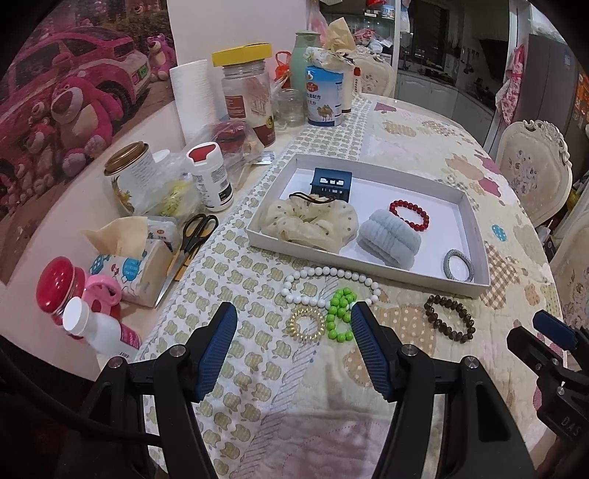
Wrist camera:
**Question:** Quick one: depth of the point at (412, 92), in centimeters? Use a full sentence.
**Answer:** The camera sees the point at (412, 92) at a depth of 229.0 centimeters.

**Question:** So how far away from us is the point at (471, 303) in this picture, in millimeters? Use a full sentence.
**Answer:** The z-distance from the camera to the point at (471, 303) is 232 millimeters.

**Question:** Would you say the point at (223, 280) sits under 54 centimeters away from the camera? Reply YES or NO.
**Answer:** YES

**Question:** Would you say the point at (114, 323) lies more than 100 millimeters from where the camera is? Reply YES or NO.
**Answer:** YES

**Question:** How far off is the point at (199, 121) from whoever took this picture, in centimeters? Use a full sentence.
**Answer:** From where the picture was taken, the point at (199, 121) is about 38.1 centimeters away.

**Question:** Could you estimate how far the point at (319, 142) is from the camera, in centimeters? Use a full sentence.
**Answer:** The point at (319, 142) sits 50.3 centimeters from the camera.

